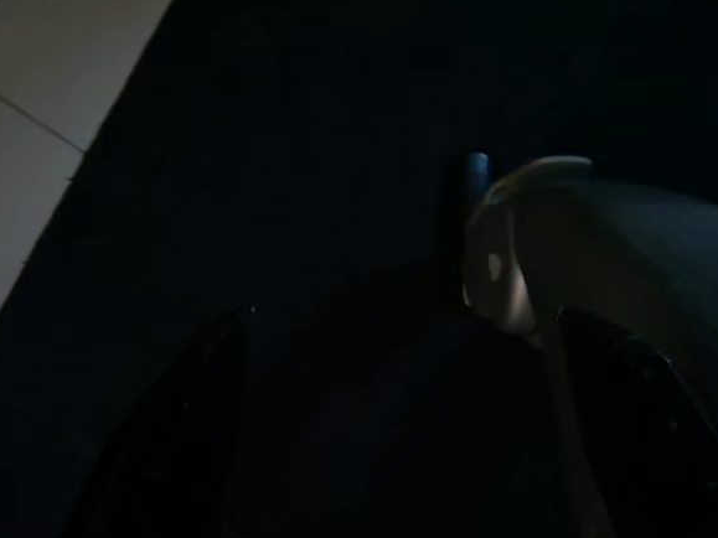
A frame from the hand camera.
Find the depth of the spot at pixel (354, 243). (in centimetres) 60.8 cm.
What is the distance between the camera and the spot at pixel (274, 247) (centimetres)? 61.5 cm from the camera.
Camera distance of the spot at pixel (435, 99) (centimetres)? Roughly 57.6 cm from the viewpoint.
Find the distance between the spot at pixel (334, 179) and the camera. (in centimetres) Roughly 59.7 cm from the viewpoint.
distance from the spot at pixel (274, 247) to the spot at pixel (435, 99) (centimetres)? Best guess: 26.1 cm.
